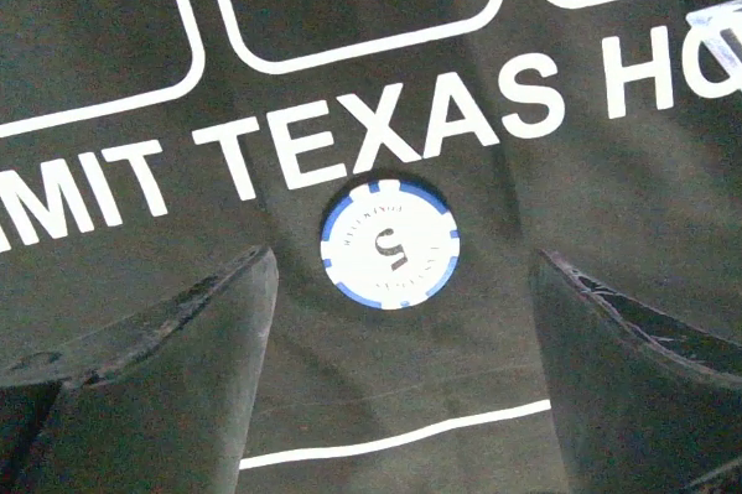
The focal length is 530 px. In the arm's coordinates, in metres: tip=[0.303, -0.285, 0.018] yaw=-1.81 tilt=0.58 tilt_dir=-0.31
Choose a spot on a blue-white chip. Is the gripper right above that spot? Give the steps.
Blue-white chip: pixel (388, 233)
Spot straight below the gripper: (395, 251)
Gap right in the image ≈ -0.002 m
Gap up in the image ≈ 0.006 m
Image right, in the arm's axes = (cos(yaw), sin(yaw)) = (cos(-1.81), sin(-1.81)) = (-0.237, -0.972)
Image up, in the arm's axes = (-sin(yaw), cos(yaw)) = (0.972, -0.237)
Move = gap right × image right + gap up × image up = -0.002 × (-0.237, -0.972) + 0.006 × (0.972, -0.237) = (0.006, 0.001) m
New position = tip + move = (0.303, -0.285) + (0.006, 0.001) = (0.309, -0.284) m
Length of the move = √(0.006² + 0.001²) = 0.006 m
Lined up (within 0.02 m)? 0.006 < 0.02, so yes
